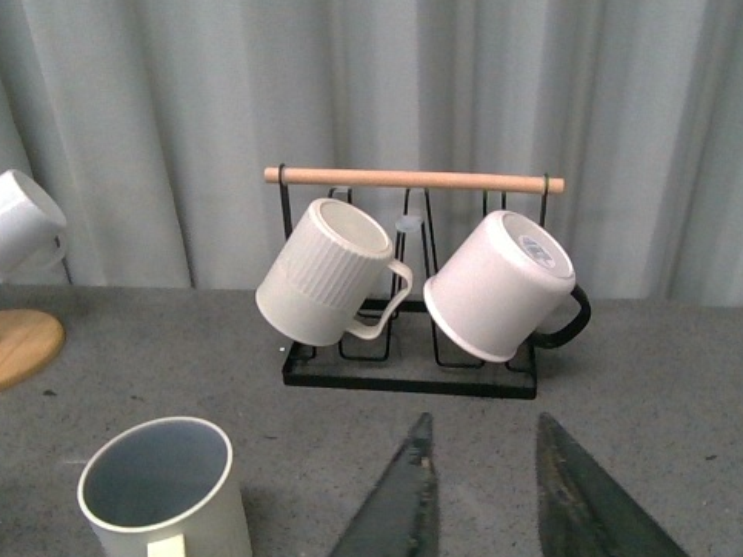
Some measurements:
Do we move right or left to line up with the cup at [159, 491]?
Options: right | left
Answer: left
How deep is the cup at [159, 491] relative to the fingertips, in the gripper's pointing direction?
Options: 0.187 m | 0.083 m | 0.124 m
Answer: 0.187 m
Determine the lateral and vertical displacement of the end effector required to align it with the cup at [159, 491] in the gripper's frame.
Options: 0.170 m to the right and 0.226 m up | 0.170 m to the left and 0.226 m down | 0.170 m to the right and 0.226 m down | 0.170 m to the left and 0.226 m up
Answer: 0.170 m to the left and 0.226 m down
